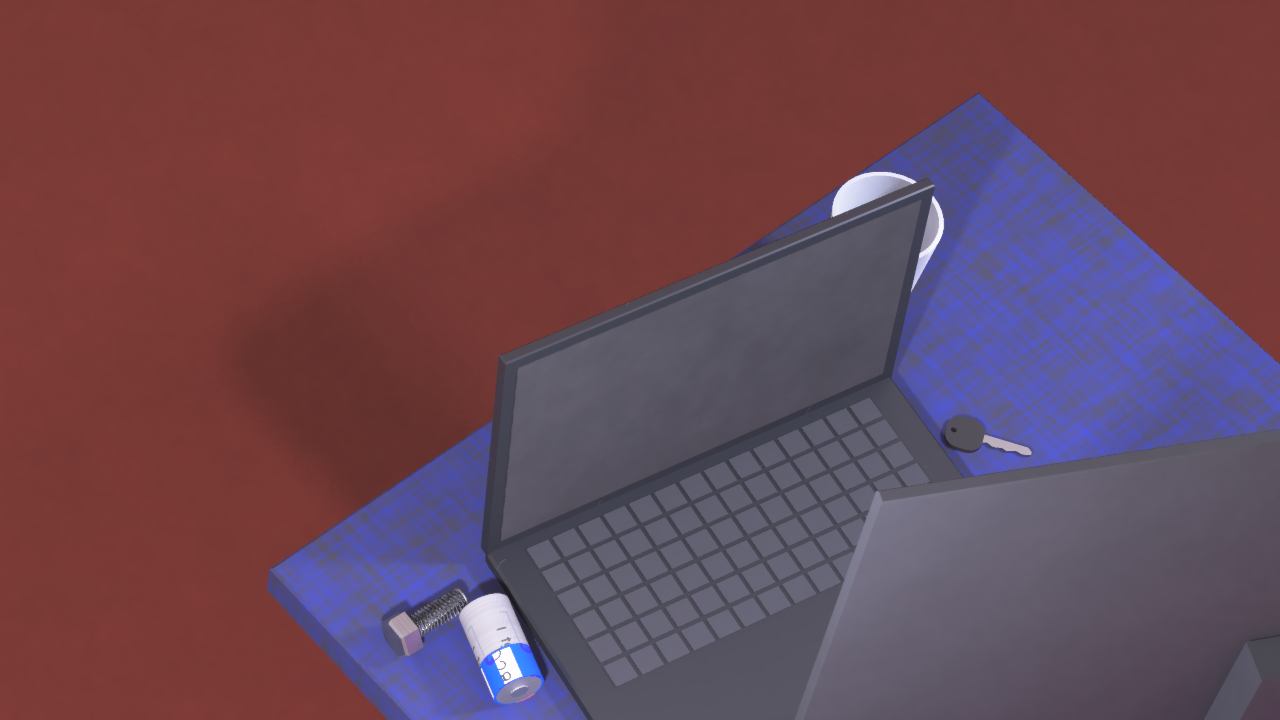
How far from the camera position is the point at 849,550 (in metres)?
2.308

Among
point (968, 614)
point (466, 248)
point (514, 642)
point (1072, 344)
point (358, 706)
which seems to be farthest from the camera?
point (466, 248)

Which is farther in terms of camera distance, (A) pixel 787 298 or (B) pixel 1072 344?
(B) pixel 1072 344

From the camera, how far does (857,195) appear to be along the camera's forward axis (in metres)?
2.376

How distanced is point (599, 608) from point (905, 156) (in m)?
0.446

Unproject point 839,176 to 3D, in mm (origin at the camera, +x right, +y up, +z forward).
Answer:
(183, 169, 3320)

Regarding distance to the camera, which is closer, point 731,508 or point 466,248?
point 731,508

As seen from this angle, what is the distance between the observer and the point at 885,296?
2.311 m

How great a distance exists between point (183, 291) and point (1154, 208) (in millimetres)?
902

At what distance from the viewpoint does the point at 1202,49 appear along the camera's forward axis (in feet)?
11.389

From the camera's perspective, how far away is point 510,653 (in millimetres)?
2206

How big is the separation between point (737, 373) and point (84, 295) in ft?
3.316

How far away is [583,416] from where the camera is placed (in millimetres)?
2213

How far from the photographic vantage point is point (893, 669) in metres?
1.907

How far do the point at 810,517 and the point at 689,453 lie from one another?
0.088 m

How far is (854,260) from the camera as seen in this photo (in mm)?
2257

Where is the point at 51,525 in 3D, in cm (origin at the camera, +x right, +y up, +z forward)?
(-48.7, -13.7, 299.3)
